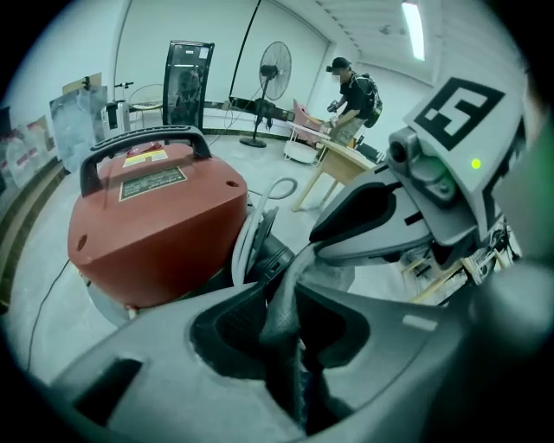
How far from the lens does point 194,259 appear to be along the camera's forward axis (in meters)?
0.081

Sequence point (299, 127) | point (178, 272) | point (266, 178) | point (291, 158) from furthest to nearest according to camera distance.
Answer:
point (291, 158) > point (299, 127) > point (266, 178) > point (178, 272)

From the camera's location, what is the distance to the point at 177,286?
2.98 inches

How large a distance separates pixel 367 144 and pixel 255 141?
107.67 inches

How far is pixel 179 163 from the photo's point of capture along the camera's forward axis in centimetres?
12.2

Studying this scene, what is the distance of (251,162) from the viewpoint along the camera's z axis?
1.288m

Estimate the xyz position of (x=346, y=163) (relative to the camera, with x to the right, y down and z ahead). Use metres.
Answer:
(0.304, -0.241, 0.505)

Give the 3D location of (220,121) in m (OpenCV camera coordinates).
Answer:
(-0.890, -1.525, 1.681)

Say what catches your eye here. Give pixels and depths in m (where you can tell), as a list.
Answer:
- person [351,95]
- red canister vacuum cleaner [156,225]: 0.061 m
- black panel [186,79]

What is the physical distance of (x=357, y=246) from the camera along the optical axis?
3.76 inches

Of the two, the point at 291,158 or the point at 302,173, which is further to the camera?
the point at 291,158

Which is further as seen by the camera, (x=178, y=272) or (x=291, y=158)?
(x=291, y=158)

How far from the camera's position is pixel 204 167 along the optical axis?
4.98 inches

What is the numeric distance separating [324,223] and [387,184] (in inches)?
2.90

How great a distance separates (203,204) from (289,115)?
331.3 centimetres

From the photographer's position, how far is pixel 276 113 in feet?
7.545

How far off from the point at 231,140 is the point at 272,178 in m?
1.179

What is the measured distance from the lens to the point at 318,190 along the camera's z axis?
1218 mm
